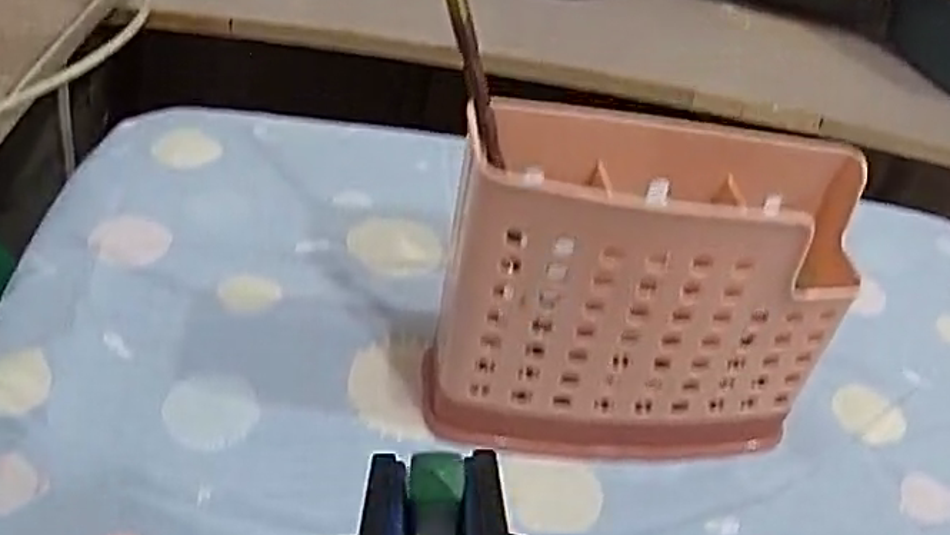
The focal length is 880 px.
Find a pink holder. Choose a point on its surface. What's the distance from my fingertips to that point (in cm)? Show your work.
Where the fingertips would meet: pixel (431, 477), depth ≈ 13.1 cm
Pink holder: pixel (646, 311), depth ≈ 35.4 cm
Ahead = object depth − fingertip depth = 35.4 − 13.1 = 22.3 cm
Right of the fingertips ≈ 8.8 cm
Down from the fingertips ≈ -0.9 cm
Straight-line distance = √(ahead² + right² + down²) = √(22.3² + 8.8² + (-0.9)²) = 24.0 cm
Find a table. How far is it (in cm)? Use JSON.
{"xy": [172, 408], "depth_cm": 39.4}
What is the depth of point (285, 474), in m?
0.375
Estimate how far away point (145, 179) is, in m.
0.529
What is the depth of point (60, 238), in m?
0.471
